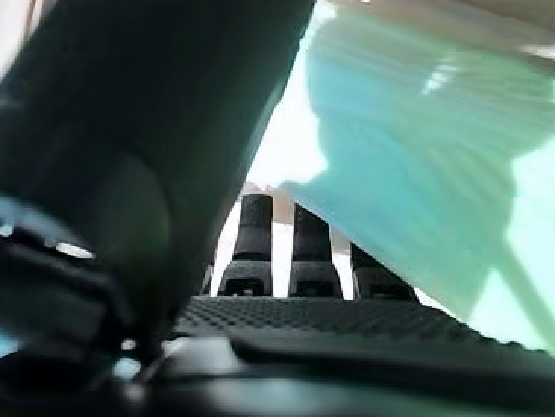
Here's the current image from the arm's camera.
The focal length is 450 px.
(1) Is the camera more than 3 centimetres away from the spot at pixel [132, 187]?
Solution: yes
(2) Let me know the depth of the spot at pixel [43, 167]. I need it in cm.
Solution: 5.2
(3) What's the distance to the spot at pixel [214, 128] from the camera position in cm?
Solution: 6.3
